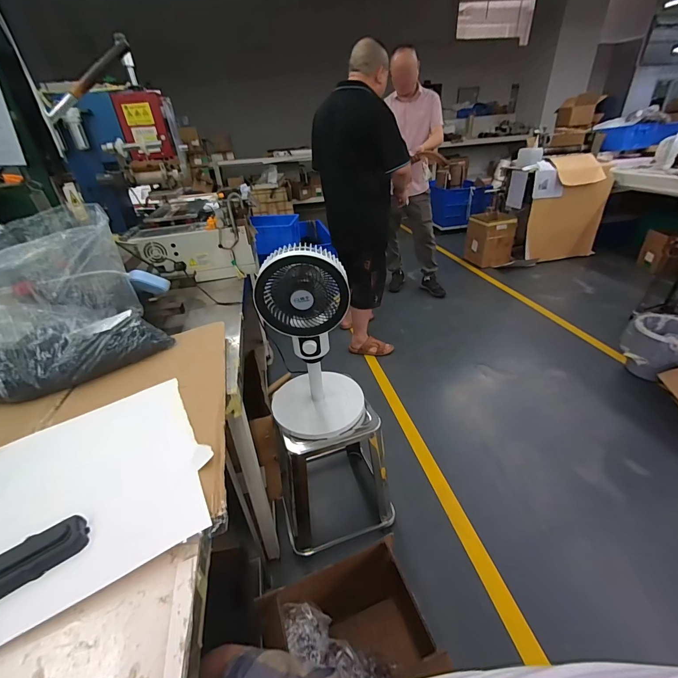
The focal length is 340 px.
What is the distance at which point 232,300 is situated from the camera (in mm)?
1283

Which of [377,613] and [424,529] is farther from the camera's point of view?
[424,529]

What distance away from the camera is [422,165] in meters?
2.202

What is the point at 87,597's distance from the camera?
40.4cm

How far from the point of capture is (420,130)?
2295 millimetres

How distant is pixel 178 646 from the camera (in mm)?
358

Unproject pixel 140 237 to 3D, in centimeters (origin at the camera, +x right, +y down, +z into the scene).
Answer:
(-68.6, -35.1, 117.1)

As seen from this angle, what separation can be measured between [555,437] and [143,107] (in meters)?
2.210

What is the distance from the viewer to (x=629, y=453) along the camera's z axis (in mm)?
1366

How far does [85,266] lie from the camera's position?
770mm

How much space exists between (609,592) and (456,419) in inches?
46.76

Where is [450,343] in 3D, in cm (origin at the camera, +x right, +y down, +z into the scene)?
(73.6, 2.6, 226.1)

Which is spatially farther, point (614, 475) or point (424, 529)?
point (614, 475)

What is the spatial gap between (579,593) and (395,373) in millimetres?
1439

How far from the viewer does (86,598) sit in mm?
406

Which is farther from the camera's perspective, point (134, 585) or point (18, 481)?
point (18, 481)

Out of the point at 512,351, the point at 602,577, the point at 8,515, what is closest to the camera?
the point at 8,515

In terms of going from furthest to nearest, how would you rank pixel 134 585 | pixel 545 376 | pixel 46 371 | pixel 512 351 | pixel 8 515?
1. pixel 512 351
2. pixel 545 376
3. pixel 46 371
4. pixel 8 515
5. pixel 134 585

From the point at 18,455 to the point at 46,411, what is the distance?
0.152 meters

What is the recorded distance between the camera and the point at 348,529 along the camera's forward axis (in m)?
1.275

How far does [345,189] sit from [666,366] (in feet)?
5.906

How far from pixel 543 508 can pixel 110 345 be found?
1523 millimetres

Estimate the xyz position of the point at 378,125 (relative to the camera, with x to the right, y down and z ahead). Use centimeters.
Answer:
(17.1, -92.3, 146.2)
